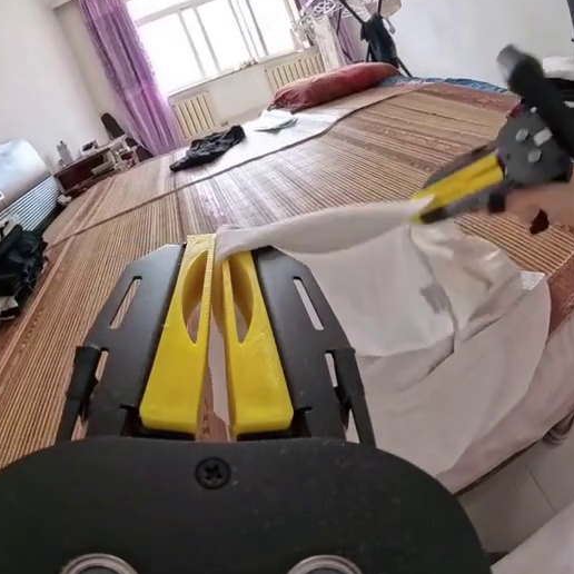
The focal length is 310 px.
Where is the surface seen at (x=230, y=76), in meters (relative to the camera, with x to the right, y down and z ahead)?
(-0.668, -2.932, 3.708)

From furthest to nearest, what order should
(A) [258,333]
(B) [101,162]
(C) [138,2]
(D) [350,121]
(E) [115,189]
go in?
(C) [138,2], (B) [101,162], (E) [115,189], (D) [350,121], (A) [258,333]

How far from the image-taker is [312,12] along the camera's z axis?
271.6cm

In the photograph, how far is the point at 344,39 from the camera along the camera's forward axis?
3.233 m

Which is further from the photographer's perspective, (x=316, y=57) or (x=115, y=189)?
(x=316, y=57)

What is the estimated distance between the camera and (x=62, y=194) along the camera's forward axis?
1.987 meters

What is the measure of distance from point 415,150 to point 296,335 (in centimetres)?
88.5

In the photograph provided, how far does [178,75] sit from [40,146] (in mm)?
2515

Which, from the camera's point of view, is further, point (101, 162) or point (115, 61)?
point (115, 61)

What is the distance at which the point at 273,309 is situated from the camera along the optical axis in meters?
0.092

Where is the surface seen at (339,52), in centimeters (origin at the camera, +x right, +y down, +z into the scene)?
(74.2, -256.4, 294.0)

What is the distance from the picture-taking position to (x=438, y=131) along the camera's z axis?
83.2 centimetres

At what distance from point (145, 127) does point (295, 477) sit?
450.7cm

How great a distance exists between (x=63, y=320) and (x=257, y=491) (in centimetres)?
77.5

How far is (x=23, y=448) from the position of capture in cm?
35.0

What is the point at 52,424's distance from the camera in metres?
0.387

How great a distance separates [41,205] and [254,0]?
407.7 cm

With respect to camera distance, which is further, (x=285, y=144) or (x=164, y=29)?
(x=164, y=29)

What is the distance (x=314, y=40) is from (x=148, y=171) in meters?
3.172

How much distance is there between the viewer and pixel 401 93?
1.225m

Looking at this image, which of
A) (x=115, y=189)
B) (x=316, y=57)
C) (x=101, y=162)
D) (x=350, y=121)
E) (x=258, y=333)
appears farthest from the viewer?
(x=316, y=57)

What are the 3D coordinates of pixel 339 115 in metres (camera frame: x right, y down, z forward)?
(0.254, -0.710, 1.214)

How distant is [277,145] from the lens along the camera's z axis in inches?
47.33
